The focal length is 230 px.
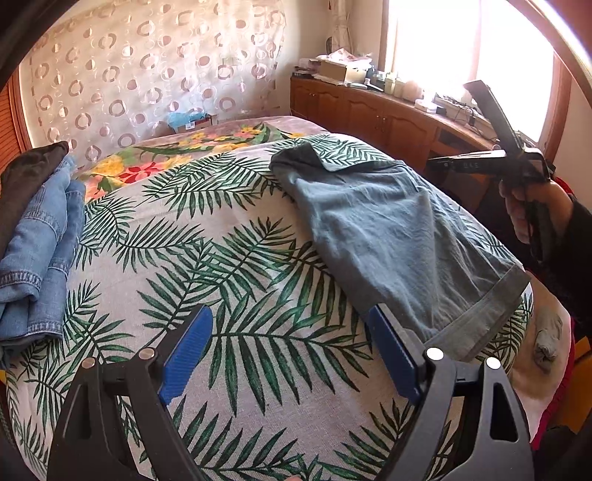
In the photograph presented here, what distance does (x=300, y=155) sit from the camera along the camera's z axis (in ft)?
0.88

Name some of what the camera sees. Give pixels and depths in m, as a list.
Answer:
- pants [400, 236]: 0.207 m
- bed cover [229, 281]: 0.184 m

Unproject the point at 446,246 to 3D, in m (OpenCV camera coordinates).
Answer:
(0.165, -0.003, 0.202)

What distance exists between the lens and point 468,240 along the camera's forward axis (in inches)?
8.30

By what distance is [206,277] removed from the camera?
0.18 metres

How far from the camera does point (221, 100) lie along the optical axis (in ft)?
5.24

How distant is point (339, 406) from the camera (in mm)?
118

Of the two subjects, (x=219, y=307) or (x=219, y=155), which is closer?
(x=219, y=307)

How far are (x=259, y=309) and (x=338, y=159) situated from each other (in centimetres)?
27.8

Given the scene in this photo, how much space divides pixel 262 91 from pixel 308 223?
203.8 cm

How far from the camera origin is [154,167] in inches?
34.36

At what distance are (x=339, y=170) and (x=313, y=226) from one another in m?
0.12

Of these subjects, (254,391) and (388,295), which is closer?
(254,391)

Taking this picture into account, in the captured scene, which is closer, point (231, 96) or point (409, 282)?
point (409, 282)

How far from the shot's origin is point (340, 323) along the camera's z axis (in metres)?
0.16

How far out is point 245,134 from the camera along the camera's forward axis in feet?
3.62

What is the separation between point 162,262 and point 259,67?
81.57 inches

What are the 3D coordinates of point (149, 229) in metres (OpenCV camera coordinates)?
(-0.159, -0.023, 0.222)
